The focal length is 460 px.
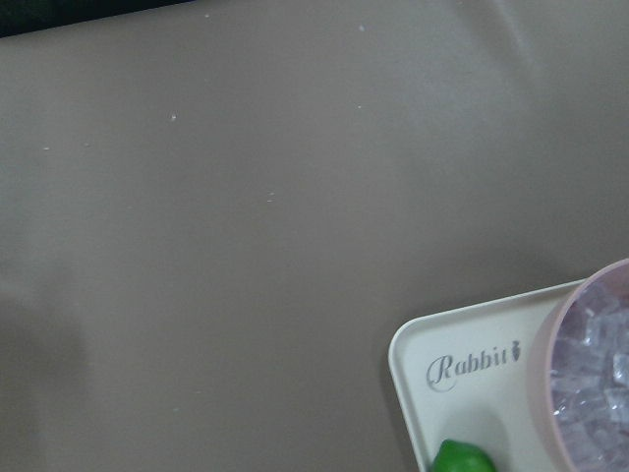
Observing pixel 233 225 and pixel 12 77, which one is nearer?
pixel 233 225

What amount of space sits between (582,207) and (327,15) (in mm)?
317

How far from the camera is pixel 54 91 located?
454 millimetres

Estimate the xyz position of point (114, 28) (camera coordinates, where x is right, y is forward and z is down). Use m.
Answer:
(-0.207, 0.472, -0.218)

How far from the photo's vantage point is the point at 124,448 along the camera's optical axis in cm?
37.5

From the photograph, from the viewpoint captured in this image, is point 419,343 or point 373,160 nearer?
point 419,343

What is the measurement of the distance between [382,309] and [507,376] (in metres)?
0.119

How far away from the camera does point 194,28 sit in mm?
472

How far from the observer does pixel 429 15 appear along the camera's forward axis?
47.8cm

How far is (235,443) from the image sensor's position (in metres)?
0.376

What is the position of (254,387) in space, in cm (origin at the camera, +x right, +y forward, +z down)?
(-5.2, 38.7, 12.6)

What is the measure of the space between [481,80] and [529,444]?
0.340m

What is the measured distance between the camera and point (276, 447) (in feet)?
1.234

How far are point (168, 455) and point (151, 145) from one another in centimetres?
27.9

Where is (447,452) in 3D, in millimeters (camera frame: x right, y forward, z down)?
(104, 357, 167)

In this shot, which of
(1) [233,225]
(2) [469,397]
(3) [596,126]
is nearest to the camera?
(2) [469,397]

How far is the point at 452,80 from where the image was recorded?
46.0cm

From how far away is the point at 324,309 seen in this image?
404 mm

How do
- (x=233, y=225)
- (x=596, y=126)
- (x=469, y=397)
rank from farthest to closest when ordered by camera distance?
(x=596, y=126), (x=233, y=225), (x=469, y=397)

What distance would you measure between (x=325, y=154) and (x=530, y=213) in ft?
0.653

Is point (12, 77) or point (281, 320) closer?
point (281, 320)

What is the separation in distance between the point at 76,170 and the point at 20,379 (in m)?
0.191

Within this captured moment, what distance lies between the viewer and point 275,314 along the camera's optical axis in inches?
15.84
